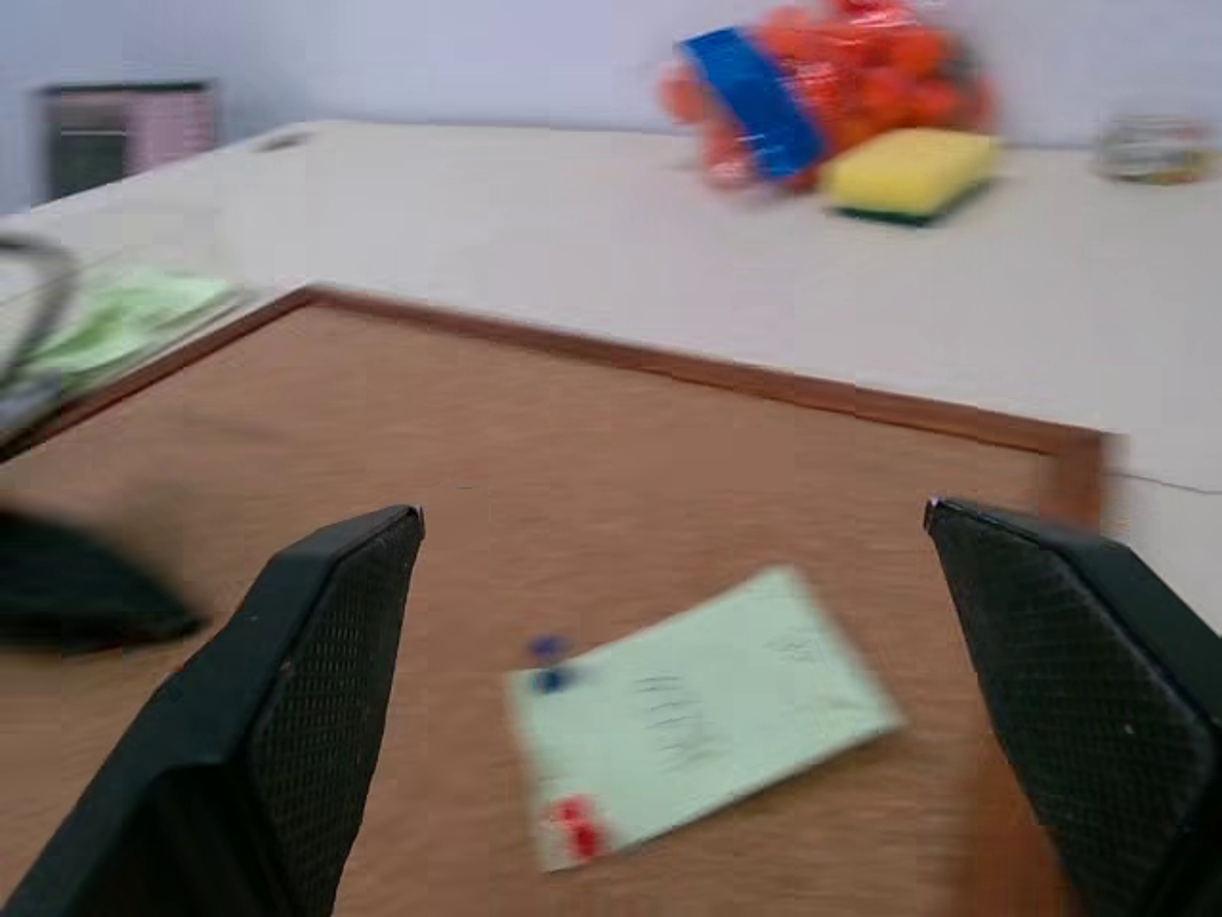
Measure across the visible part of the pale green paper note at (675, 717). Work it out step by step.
Real size: about 8.1 cm
Edge pixels: (531, 776), (851, 646)
Apparent size = sqrt((851 - 531)^2 + (776 - 646)^2) = 345 px
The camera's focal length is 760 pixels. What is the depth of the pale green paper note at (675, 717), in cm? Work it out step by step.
Distance = focal length * real size / apparent size = 760 * 8.1 / 345 = 17.8 cm
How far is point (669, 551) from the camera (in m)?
0.22
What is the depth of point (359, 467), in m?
0.27
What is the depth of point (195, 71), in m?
0.91
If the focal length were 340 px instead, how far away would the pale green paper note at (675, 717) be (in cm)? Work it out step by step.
Distance = focal length * real size / apparent size = 340 * 8.1 / 345 = 8.0 cm
